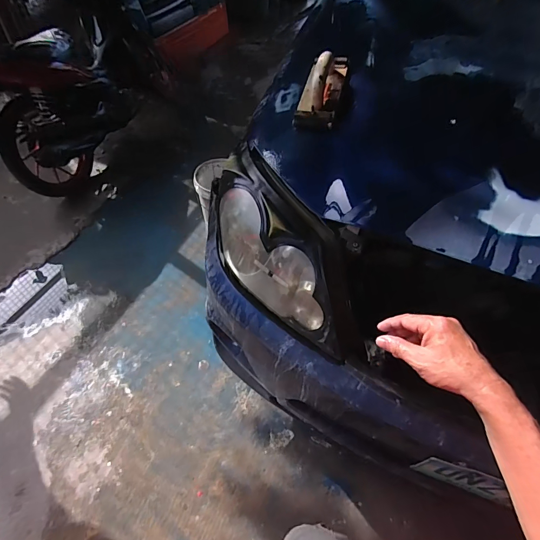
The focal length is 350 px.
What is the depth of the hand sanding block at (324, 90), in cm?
76.3
